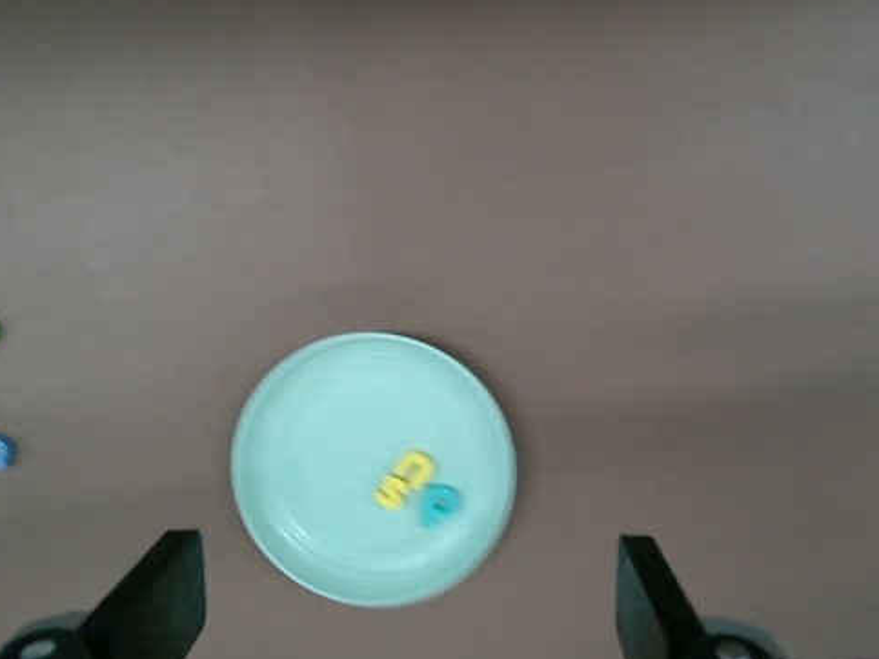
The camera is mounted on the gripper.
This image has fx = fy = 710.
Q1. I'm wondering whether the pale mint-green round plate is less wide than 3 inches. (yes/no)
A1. no

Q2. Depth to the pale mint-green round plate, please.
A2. That's 20.3 inches.

